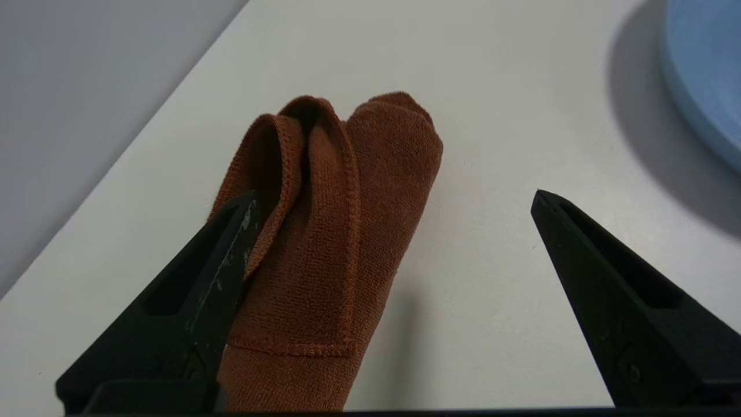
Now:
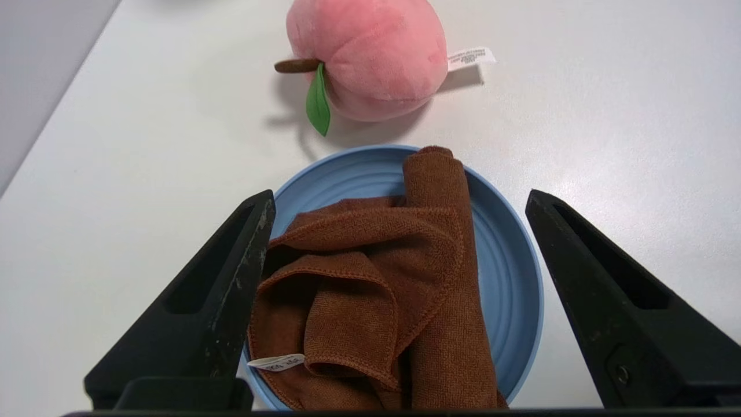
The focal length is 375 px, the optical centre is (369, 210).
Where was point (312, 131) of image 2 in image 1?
out of view
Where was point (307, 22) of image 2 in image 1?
out of view
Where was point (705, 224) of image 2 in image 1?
out of view
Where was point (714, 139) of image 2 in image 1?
out of view
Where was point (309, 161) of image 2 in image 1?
out of view
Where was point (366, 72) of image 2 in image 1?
out of view
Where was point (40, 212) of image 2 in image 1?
out of view
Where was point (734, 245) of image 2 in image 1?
out of view
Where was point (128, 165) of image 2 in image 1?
out of view
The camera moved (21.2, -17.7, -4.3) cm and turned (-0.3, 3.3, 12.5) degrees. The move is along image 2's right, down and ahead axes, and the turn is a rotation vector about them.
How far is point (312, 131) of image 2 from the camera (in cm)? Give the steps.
Match in image 1: out of view, so can't triangulate
Estimated depth ≈ 31.5 cm
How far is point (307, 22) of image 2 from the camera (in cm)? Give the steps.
Match in image 1: out of view, so can't triangulate
Estimated depth ≈ 24.4 cm
